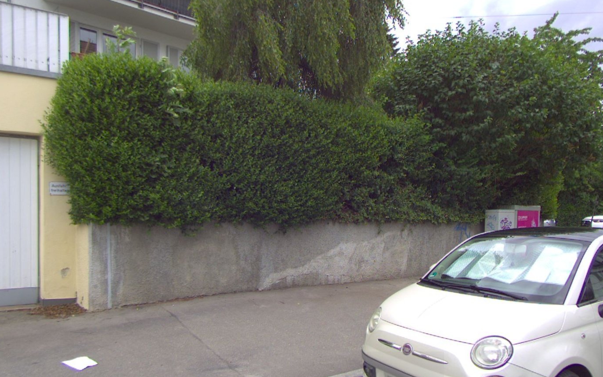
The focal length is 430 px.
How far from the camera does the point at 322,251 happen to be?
7.98 metres

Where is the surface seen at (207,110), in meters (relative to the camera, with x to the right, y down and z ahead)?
(-1.49, -1.17, 6.83)

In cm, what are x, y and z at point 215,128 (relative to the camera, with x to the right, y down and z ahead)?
(-136, -91, 681)

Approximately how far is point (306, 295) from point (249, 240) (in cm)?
129

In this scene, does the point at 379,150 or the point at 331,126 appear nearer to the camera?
the point at 331,126

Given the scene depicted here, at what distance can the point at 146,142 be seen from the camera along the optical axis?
6216 mm

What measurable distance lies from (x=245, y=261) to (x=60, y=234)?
2.89 m

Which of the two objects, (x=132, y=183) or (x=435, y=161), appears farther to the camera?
(x=435, y=161)

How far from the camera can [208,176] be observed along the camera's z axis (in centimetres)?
670

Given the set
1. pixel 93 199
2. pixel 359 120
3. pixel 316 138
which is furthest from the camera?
pixel 359 120

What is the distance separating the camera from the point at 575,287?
3.20m

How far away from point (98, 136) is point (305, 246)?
3.87 m

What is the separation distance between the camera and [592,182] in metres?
24.7

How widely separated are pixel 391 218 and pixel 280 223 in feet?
8.69

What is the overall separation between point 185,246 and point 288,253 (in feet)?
6.07

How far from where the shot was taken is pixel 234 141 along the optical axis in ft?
22.8

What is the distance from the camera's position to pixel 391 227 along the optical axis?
893 centimetres

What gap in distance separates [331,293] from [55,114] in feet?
16.2

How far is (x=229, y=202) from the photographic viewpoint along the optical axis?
270 inches

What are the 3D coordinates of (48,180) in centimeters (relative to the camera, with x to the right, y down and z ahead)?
(-377, -12, 628)

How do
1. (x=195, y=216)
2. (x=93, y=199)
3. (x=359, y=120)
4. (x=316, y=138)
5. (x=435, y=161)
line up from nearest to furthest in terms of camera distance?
(x=93, y=199)
(x=195, y=216)
(x=316, y=138)
(x=359, y=120)
(x=435, y=161)

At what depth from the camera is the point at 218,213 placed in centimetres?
686
